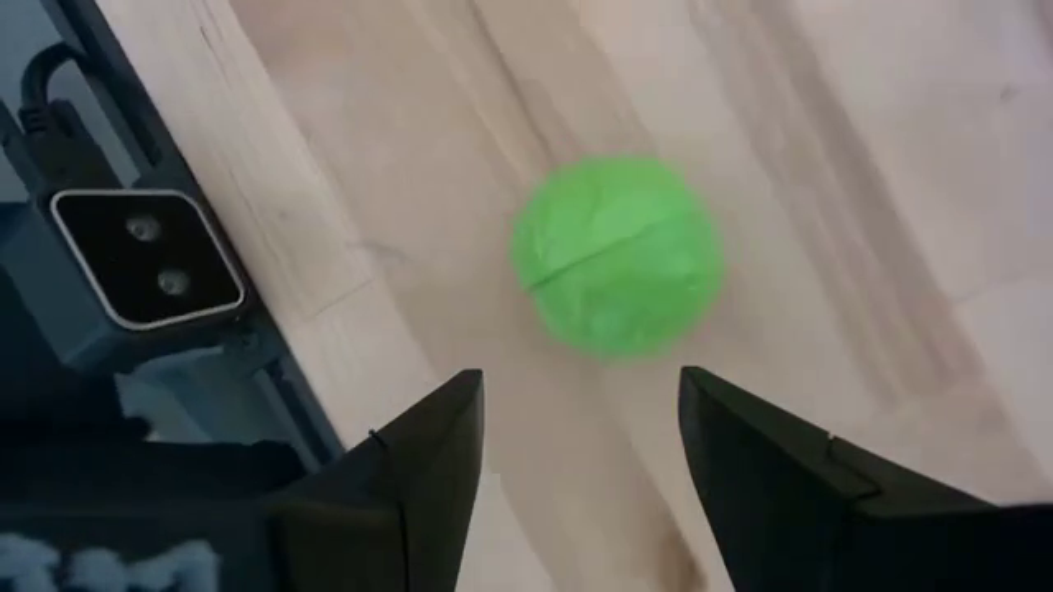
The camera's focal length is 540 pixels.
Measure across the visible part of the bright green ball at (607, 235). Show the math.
Actual span ≈ 4.8 cm
Opposite edges: (566, 168), (671, 340)
Span in pixels = √((671 − 566)² + (340 − 168)²) = 202 px
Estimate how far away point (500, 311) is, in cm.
16.6
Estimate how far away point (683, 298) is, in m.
0.118
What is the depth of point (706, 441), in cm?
9.0
